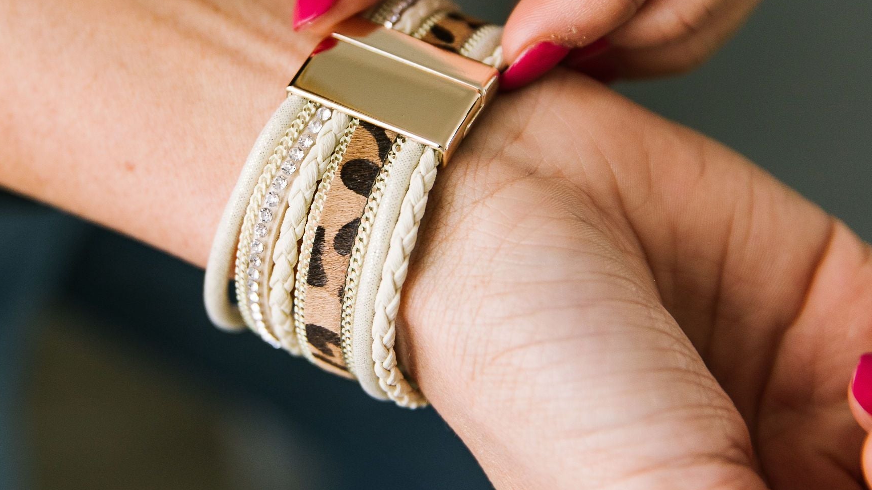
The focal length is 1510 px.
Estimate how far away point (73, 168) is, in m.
0.272
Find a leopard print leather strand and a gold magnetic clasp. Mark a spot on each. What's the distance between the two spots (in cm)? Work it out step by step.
Leopard print leather strand: at (349, 212), depth ≈ 24.8 cm
Gold magnetic clasp: at (397, 82), depth ≈ 25.8 cm
Offset in the image plane ≈ 2.3 cm
Depth offset = 25.8 - 24.8 = 1.0 cm
Total distance = √(offset in the image plane² + depth offset²) = √(2.3² + 1.0²) = 2.5 cm
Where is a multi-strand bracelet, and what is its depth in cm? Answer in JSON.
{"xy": [351, 187], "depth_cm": 24.9}
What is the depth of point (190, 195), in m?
0.266
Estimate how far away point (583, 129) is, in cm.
27.1
